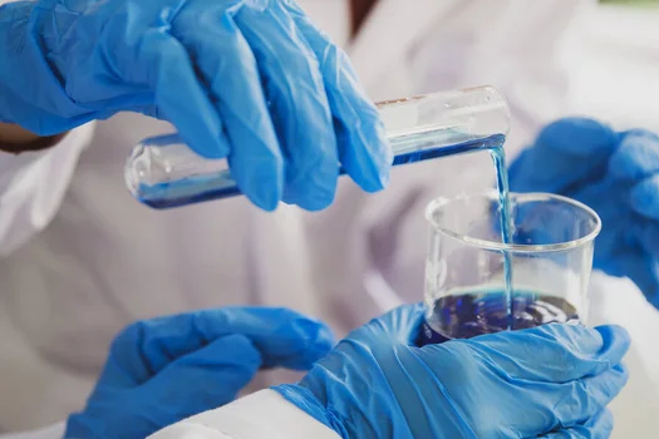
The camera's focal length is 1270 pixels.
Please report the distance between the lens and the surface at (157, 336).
Roughly 0.587 m from the viewpoint.
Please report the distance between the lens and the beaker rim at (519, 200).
Roughly 0.554 m from the viewpoint.
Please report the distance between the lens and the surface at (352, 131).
Roughly 0.453 m from the viewpoint.
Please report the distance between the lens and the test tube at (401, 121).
Roughly 0.473 m from the viewpoint.
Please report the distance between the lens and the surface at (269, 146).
Roughly 0.436 m from the viewpoint.
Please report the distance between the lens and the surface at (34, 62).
Roughly 0.495 m from the viewpoint.
